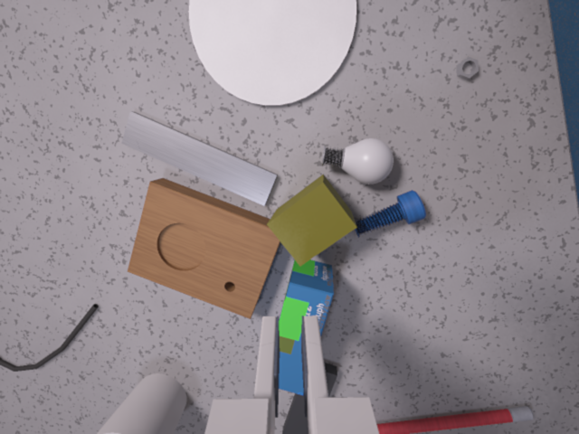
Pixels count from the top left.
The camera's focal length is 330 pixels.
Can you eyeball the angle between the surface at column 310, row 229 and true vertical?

roughly 90 deg

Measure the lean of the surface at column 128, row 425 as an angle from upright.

roughly 2 deg

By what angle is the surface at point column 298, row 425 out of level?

roughly 0 deg

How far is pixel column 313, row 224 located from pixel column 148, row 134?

roughly 5 inches

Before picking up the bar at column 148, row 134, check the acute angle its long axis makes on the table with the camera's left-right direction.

roughly 23 deg

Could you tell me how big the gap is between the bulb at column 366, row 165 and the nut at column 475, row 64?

roughly 2 inches

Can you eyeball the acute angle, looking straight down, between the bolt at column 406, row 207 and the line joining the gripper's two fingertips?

roughly 24 deg

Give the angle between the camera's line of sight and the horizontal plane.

roughly 75 deg

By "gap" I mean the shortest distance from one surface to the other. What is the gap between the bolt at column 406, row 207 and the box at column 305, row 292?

roughly 1 inch

